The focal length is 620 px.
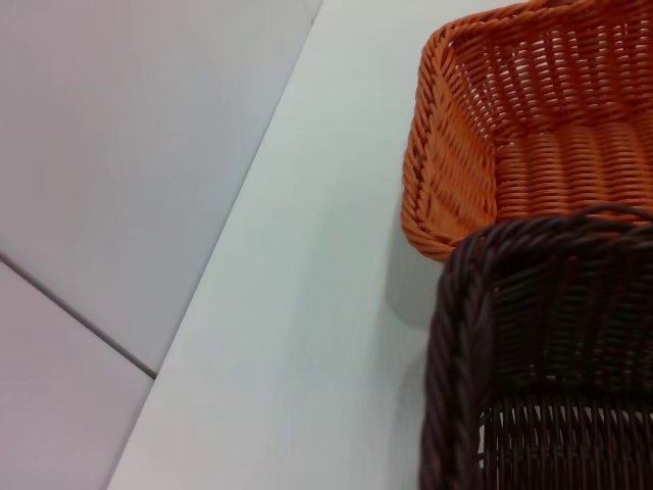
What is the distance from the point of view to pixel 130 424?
1.517ft

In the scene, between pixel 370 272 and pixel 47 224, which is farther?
pixel 370 272

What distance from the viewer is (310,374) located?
0.431m

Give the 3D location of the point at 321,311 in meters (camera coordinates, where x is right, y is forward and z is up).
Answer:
(0.002, 0.459, -0.048)

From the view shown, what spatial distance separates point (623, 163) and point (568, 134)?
0.048 m

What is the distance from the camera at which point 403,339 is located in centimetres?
42.2

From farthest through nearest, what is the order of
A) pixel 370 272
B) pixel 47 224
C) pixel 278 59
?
1. pixel 278 59
2. pixel 370 272
3. pixel 47 224

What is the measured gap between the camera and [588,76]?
0.457m

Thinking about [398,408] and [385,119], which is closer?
[398,408]

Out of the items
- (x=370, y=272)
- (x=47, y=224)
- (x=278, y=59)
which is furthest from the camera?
(x=278, y=59)

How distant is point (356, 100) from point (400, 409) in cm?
31.0

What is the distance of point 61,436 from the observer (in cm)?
40.5

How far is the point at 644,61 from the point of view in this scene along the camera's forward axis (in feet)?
1.449

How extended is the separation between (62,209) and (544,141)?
0.346 meters

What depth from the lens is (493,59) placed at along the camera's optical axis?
46.6cm

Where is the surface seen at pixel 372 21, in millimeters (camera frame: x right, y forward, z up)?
(55, 650, 235)

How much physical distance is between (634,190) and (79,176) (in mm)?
366

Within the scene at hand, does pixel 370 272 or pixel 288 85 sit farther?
pixel 288 85

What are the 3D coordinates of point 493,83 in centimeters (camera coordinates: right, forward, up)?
(13.1, 47.4, 12.5)

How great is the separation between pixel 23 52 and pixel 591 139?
383 mm

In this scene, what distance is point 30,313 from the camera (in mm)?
375

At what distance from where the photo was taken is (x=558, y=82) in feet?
1.524

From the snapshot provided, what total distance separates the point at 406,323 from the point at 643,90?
0.785 feet
